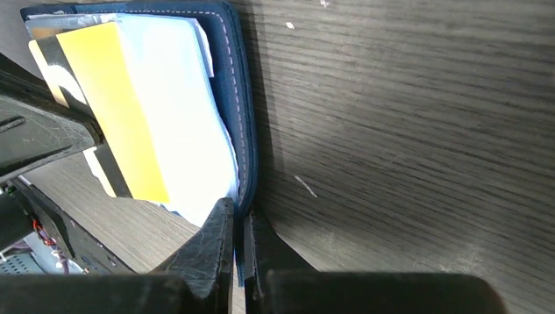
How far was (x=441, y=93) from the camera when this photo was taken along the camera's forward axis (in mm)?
84

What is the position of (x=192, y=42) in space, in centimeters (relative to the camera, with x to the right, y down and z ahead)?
(-2.5, -3.4, 11.1)

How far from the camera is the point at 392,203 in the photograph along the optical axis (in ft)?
0.348

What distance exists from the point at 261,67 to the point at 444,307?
90 mm

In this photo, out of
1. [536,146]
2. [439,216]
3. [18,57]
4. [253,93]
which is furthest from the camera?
[18,57]

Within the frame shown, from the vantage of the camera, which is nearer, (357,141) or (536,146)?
(536,146)

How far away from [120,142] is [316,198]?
0.098 meters

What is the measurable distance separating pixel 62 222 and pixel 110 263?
9.2cm

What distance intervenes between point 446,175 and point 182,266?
64mm

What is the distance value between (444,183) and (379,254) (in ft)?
0.118

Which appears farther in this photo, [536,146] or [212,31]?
[212,31]

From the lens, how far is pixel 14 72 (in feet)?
0.572

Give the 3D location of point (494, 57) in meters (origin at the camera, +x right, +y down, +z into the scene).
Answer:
(0.041, -0.019, 0.075)

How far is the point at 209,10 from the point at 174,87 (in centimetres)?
3.2

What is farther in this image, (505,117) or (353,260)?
(353,260)

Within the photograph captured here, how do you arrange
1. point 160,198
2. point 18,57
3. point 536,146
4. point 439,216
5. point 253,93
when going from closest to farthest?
point 536,146 < point 439,216 < point 253,93 < point 160,198 < point 18,57

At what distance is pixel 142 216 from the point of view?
236 mm

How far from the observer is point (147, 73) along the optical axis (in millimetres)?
134

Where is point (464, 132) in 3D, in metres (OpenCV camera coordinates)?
(0.040, -0.005, 0.085)

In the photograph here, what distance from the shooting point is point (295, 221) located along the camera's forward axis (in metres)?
0.137

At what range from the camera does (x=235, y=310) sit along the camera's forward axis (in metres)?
0.101

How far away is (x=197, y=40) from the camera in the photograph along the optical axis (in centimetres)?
11.1

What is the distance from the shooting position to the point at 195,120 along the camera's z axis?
5.17 inches
